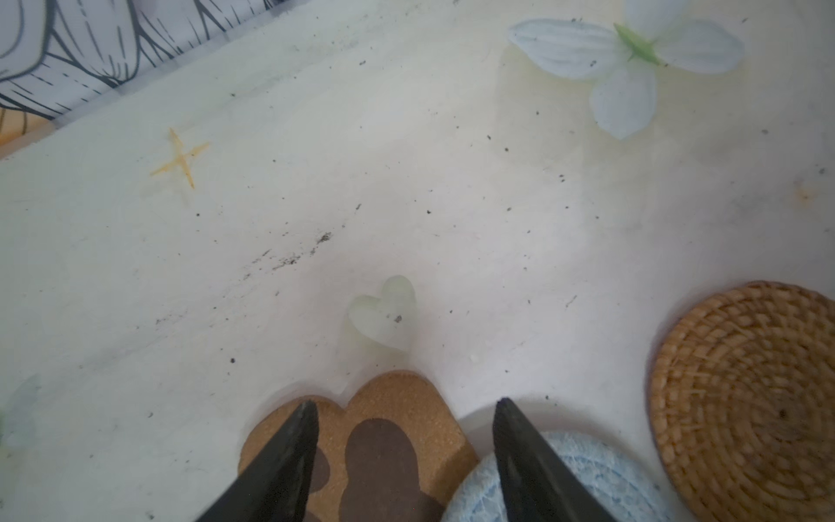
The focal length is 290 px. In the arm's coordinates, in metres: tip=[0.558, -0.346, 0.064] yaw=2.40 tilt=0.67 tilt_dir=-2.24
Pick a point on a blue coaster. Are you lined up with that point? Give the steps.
Blue coaster: pixel (610, 475)
Where the gripper would land, going straight down: (409, 392)
Gap right in the image ≈ 0.082 m
Gap up in the image ≈ -0.029 m
Image right, in the arm's axes = (cos(yaw), sin(yaw)) = (cos(2.40), sin(2.40)) = (-0.737, 0.675)
Image up, in the arm's axes = (-sin(yaw), cos(yaw)) = (-0.675, -0.737)
Move = gap right × image right + gap up × image up = 0.082 × (-0.737, 0.675) + (-0.029) × (-0.675, -0.737) = (-0.041, 0.077) m
Goal = tip + move = (0.558, -0.346) + (-0.041, 0.077) = (0.517, -0.269) m
Distance to move = √((-0.041)² + 0.077²) = 0.087 m
Lined up (within 0.02 m)? 0.087 ≥ 0.02, so no
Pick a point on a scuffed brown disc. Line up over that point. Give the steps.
Scuffed brown disc: pixel (743, 374)
Where the gripper would land, going straight down: (409, 392)
Gap right in the image ≈ 0.143 m
Gap up in the image ≈ 0.008 m
Image right, in the arm's axes = (cos(yaw), sin(yaw)) = (cos(2.40), sin(2.40)) = (-0.737, 0.675)
Image up, in the arm's axes = (-sin(yaw), cos(yaw)) = (-0.675, -0.737)
Move = gap right × image right + gap up × image up = 0.143 × (-0.737, 0.675) + 0.008 × (-0.675, -0.737) = (-0.111, 0.091) m
Goal = tip + move = (0.558, -0.346) + (-0.111, 0.091) = (0.447, -0.255) m
Distance to move = √((-0.111)² + 0.091²) = 0.144 m
Lined up to begin with (within 0.02 m)? 0.144 ≥ 0.02, so no
